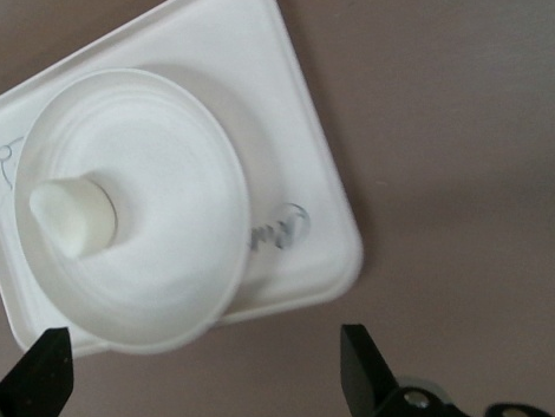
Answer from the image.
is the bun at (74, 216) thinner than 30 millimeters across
no
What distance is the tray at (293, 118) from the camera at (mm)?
roughly 287 millimeters
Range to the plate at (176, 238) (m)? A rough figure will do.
roughly 0.32 meters
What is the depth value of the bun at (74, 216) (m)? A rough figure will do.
roughly 0.30 meters
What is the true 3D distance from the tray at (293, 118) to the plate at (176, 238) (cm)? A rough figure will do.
roughly 12 centimeters
